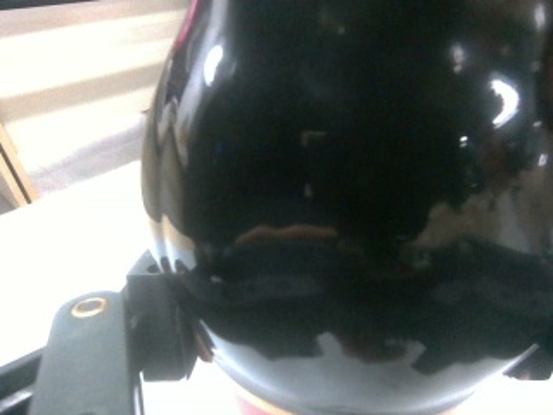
Please tell me the depth of the point at [83, 59] as seen from the camera. I need it in metres. about 1.294 m
Would you say the point at [142, 322] or the point at [104, 26] is farther from the camera? the point at [104, 26]
camera distance: the point at [552, 203] less than the point at [152, 357]? Return a boolean. true
Of the point at [329, 388] and the point at [88, 19], is the latter farther from the camera? Return a boolean. true
Tell me how far it is between the point at [88, 19] and the point at [142, 322]. I need it in metres. about 1.463 m
Could you work out the distance between the point at [83, 59] and the point at [329, 388] in metres? about 1.489 m
